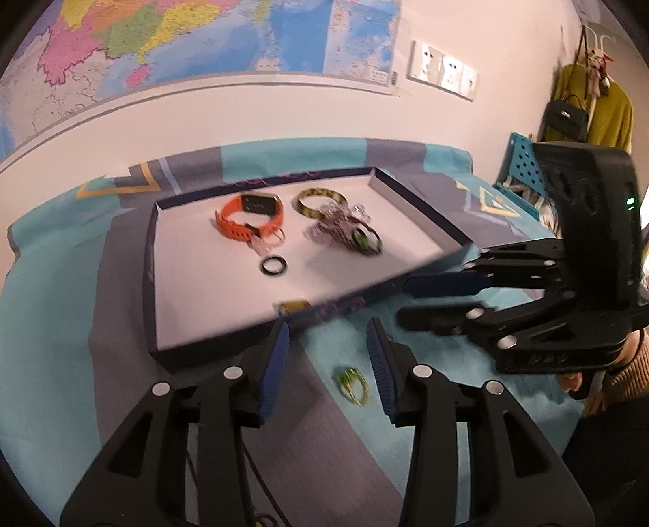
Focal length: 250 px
Query: Based on this photo, what's the distance between the spot at (282, 98) and the spot at (505, 384), in centimetres? Digits only.
Result: 43.8
Query: Need depth of the spot at (186, 351) from the camera. Answer in centimetres. Digits only.
Result: 12.1
Query: Please tell me the depth of the spot at (152, 163) as seen from the camera. Answer in centimetres. Digits only.
Result: 26.6
Query: Taking 70 cm as the threshold, is the spot at (281, 192) beyond it from the camera? Answer yes or no.
Result: no
Query: what is distance of the spot at (347, 357) to the camera
Answer in centimetres. Digits only.
Result: 16.1
Query: Work out how far the spot at (505, 384) is from the camera's viewpoint. Answer in centimetres. Digits only.
Result: 14.6
Query: Let me check the distance from the spot at (152, 163) to the spot at (183, 142). Answer in centimetres. Digits only.
Result: 5.4
